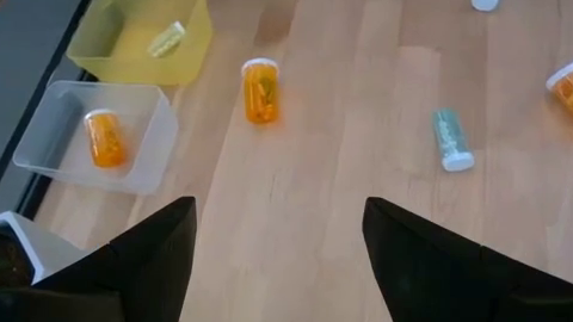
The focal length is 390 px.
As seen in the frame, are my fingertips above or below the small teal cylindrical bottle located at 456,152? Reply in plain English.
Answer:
The fingertips appear below the small teal cylindrical bottle located at 456,152 in the frame.
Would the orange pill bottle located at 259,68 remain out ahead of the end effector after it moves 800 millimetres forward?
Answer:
no
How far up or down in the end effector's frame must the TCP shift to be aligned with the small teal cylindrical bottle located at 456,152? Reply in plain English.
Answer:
The up/down move of the end effector in its own frame that lines it up with the small teal cylindrical bottle located at 456,152 is 69 millimetres down.
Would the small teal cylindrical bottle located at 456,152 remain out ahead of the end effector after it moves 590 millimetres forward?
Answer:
no
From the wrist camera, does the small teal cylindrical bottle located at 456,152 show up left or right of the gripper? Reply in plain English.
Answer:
With respect to the fingers, the small teal cylindrical bottle located at 456,152 is located on the right.
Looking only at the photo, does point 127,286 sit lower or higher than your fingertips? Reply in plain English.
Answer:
In the photo, point 127,286 appears lower than the fingertips.
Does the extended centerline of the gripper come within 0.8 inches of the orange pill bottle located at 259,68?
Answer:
yes
